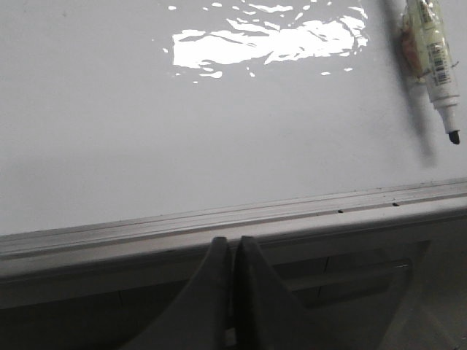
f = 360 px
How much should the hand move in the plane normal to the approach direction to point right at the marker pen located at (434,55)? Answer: 12.1 cm to the right, 5.5 cm up
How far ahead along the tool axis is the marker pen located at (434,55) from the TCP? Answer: About 12.6 cm
